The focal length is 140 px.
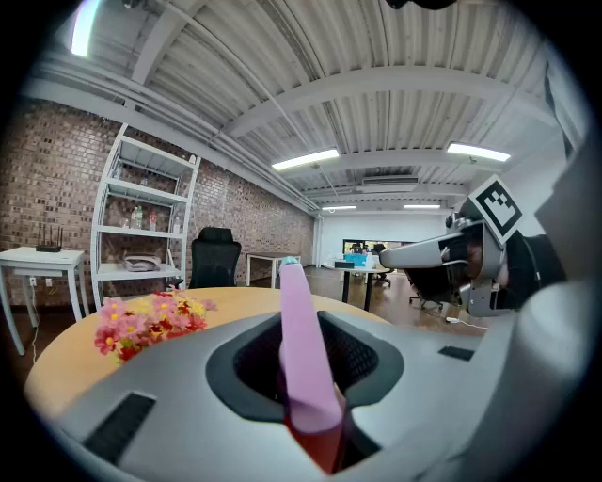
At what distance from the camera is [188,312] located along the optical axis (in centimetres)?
26.1
